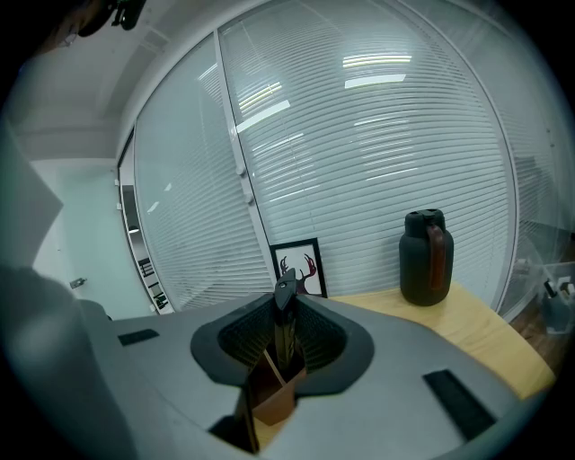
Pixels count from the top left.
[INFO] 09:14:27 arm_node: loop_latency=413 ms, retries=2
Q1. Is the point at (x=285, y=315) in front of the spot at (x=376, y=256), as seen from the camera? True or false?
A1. true

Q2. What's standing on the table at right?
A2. A dark jug with a brown handle

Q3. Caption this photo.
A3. A gripper's fisheye view of a wooden table beside a glass wall with white blinds.

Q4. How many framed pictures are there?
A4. One

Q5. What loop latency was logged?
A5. The logged loop latency was 413 ms.

